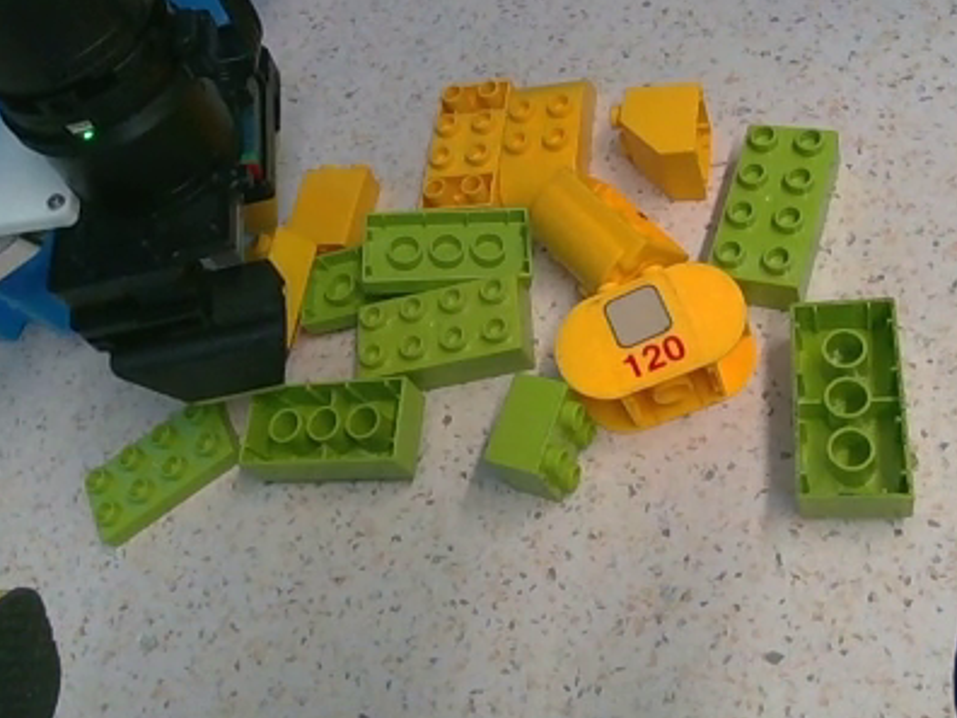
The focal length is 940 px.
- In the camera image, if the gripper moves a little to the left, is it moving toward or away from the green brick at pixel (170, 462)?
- Toward.
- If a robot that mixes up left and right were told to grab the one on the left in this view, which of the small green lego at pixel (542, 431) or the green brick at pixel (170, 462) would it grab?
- The small green lego.
